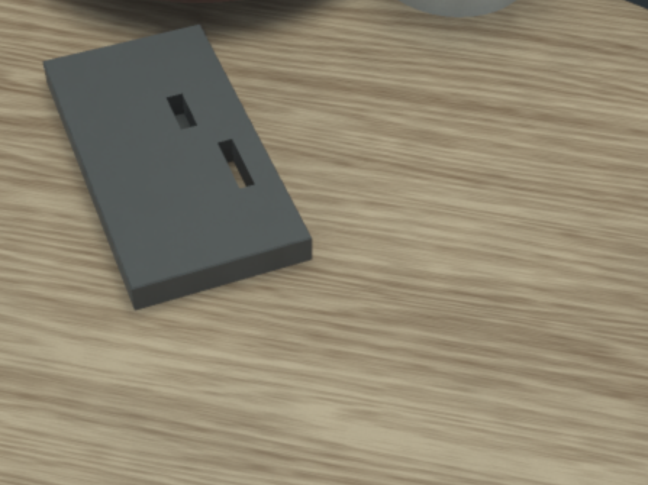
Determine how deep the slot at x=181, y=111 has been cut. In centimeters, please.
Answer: 0.9 centimetres
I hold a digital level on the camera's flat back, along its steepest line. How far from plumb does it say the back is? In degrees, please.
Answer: 48°
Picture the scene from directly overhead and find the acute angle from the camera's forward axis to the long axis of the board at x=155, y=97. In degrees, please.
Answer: 22°
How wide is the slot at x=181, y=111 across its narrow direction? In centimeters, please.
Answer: 0.6 centimetres
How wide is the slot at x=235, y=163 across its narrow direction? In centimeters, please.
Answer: 0.5 centimetres
